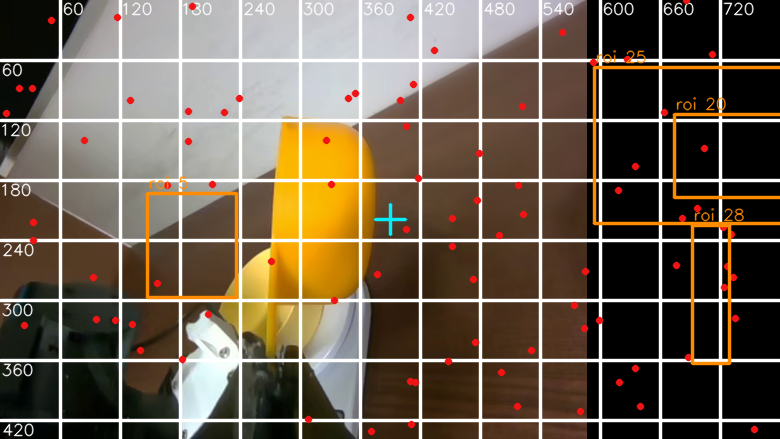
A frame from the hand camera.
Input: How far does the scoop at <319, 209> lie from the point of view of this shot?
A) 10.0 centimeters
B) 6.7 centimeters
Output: A)
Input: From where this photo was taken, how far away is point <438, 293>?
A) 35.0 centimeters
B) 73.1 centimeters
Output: A)
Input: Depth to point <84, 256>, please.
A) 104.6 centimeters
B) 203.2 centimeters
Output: A)
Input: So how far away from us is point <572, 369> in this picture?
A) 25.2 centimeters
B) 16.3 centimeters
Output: A)
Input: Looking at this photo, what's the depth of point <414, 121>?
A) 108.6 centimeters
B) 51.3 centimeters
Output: B)
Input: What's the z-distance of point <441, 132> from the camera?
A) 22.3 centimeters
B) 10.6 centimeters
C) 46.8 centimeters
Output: C)
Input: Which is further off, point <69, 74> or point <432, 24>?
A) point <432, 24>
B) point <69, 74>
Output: B)
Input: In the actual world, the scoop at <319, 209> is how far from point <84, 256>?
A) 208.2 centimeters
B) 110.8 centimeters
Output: B)
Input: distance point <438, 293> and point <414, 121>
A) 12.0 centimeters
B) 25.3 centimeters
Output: B)
